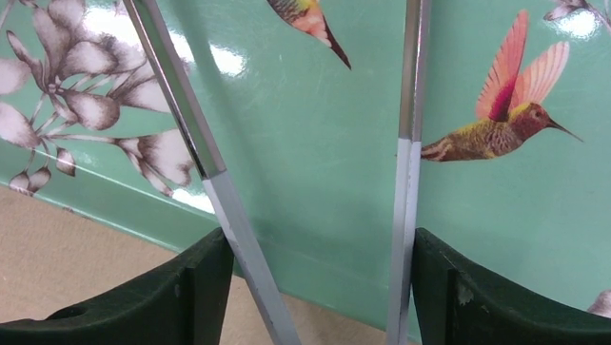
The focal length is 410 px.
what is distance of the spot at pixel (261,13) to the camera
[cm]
around 15.5 centimetres

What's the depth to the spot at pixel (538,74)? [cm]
around 15.0 centimetres

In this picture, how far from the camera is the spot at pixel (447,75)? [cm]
around 15.3 centimetres

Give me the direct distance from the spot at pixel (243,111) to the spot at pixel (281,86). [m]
around 0.018 metres

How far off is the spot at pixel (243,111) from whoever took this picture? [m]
around 0.161 metres

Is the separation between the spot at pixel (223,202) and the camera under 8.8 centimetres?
no

